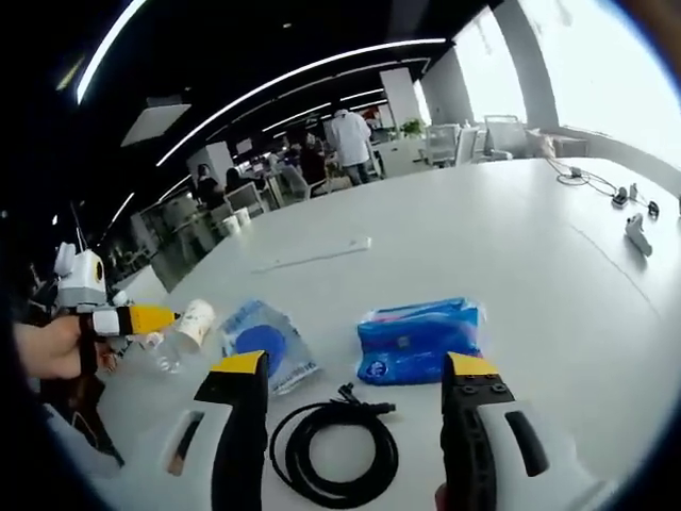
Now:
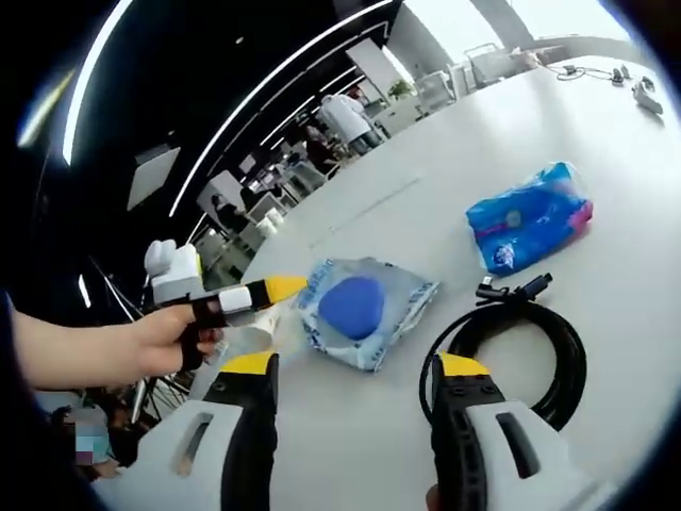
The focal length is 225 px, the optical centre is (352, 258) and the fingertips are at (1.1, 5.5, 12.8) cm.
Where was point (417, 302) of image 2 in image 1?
[297, 376]
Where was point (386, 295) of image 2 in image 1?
[284, 356]
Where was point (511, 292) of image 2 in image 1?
[358, 404]
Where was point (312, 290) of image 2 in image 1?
[237, 321]
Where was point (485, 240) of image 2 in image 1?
[371, 349]
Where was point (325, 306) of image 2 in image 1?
[241, 340]
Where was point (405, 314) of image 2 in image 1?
[287, 380]
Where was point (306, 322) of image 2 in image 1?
[225, 347]
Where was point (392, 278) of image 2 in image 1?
[292, 344]
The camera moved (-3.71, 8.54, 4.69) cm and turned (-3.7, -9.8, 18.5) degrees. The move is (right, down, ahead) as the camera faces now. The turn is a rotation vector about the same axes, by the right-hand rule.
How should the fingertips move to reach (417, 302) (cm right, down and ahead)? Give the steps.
In image 1: (297, 376)
Lens distortion: too large to triangulate
Depth ≈ 18.6 cm
Right of the camera ≈ 5.7 cm
Down from the camera ≈ 3.9 cm
From the fingertips = (right, down, depth) - fingertips = (5.7, 3.9, 18.6) - (1.1, 5.5, 12.8) = (4.6, -1.6, 5.8) cm
Between the fingers? no
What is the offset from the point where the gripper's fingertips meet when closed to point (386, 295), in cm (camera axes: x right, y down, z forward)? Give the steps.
In image 1: (284, 356)
Lens distortion: too large to triangulate
Depth ≈ 23.7 cm
Right of the camera ≈ 3.7 cm
Down from the camera ≈ 4.0 cm
From the fingertips = (right, down, depth) - fingertips = (3.7, 4.0, 23.7) - (1.1, 5.5, 12.8) = (2.6, -1.5, 10.9) cm
Between the fingers? no
